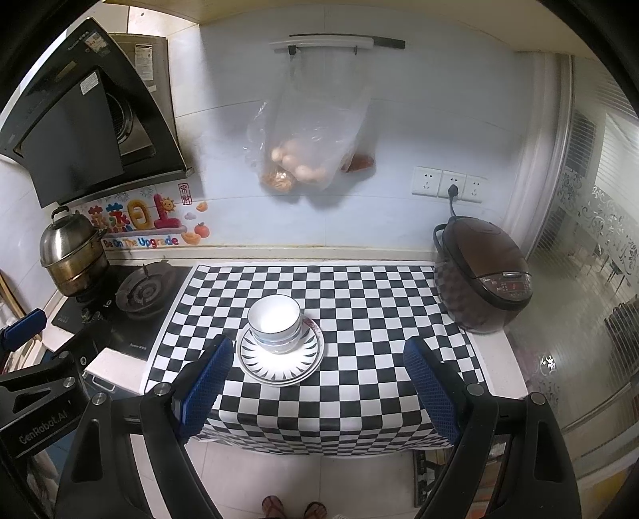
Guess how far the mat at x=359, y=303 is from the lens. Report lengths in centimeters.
~70.4 centimeters.
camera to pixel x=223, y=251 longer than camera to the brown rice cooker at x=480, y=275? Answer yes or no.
Yes.
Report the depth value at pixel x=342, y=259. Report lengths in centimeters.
~86.2 centimeters.
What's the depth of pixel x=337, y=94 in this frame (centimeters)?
~48.2 centimeters.
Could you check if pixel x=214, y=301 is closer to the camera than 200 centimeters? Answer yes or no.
Yes.
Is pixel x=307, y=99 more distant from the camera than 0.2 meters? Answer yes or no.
Yes.
